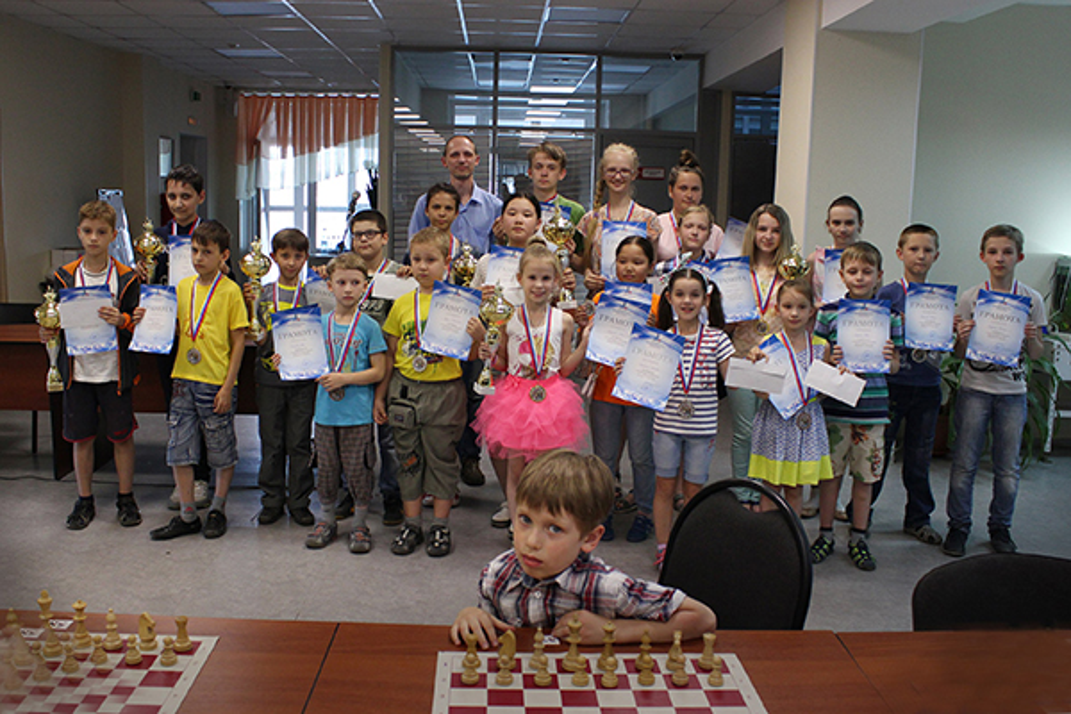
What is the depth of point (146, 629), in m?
1.302
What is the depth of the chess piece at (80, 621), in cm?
128.4
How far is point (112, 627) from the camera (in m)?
1.294
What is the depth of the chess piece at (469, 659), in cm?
123.8
